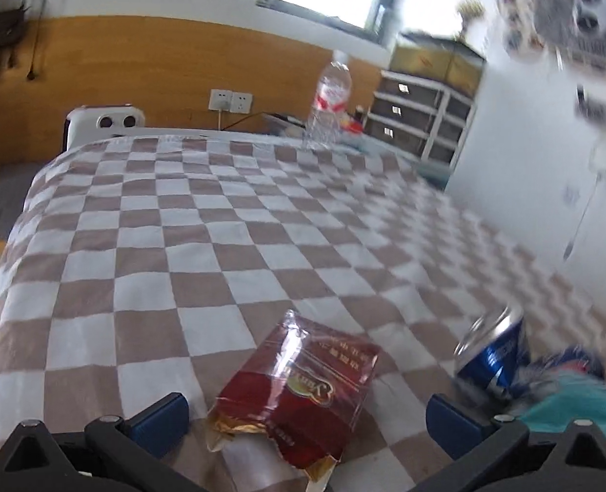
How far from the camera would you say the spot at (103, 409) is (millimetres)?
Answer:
~128 millimetres
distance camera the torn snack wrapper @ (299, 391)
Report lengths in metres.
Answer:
~0.129 metres
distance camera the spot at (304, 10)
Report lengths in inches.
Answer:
~51.9 inches
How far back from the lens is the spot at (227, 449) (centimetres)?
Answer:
~12.8 centimetres
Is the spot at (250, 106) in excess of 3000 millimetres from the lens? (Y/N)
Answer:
N
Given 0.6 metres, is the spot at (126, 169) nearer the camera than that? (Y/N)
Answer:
Y
